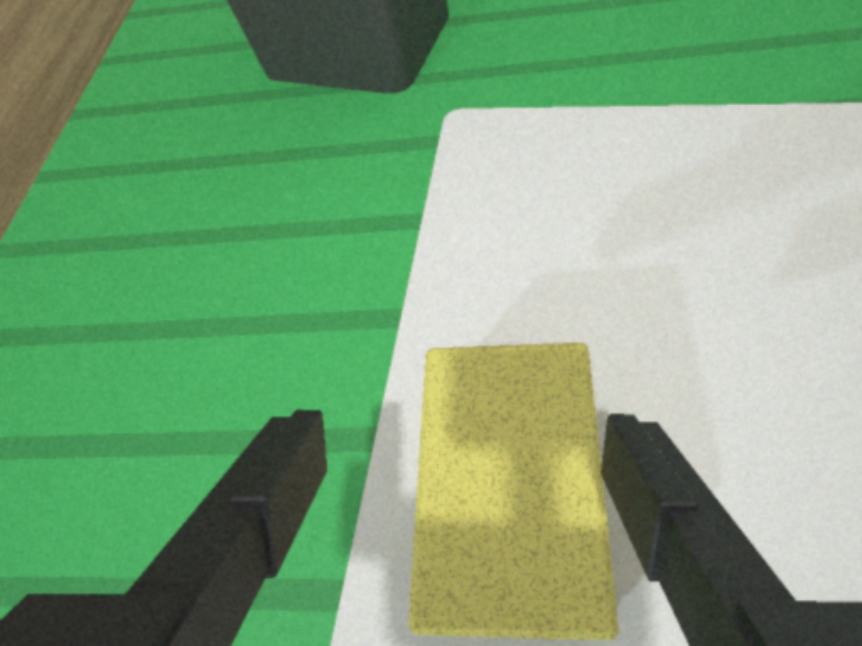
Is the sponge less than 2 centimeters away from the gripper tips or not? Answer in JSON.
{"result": false}

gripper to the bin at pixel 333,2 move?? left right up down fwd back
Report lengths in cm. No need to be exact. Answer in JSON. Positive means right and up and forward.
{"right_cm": -7, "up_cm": 15, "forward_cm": 19}

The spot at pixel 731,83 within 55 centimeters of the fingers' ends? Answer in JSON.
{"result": true}

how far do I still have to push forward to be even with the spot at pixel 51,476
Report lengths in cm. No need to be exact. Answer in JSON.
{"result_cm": 7}

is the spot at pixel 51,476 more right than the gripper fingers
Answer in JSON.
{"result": false}

